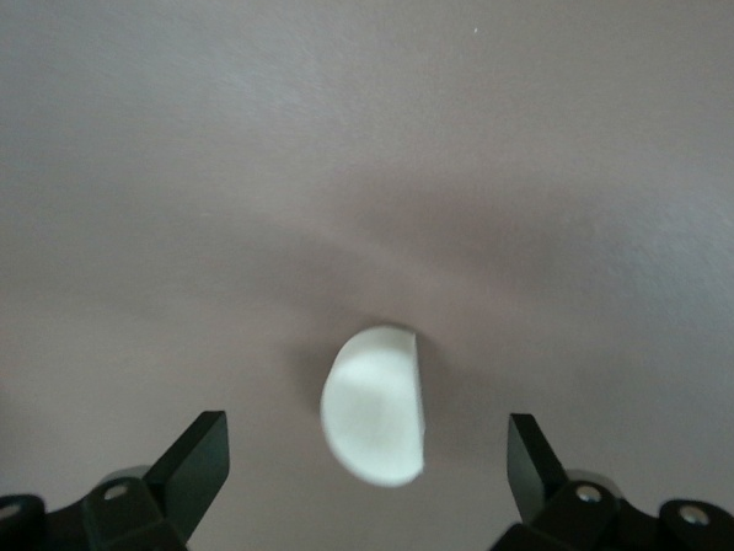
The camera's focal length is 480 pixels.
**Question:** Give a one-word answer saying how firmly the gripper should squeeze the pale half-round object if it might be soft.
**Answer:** Gently

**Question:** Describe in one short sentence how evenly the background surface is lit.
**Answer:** The surface is unevenly lit, with soft bright patches and darker shadowy areas.

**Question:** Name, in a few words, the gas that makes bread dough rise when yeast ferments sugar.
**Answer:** Carbon dioxide

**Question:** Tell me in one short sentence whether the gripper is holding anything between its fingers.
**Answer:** No, the gripper's fingers are open and empty.

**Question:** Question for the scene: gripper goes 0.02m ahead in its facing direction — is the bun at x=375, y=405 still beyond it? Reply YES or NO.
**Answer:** YES

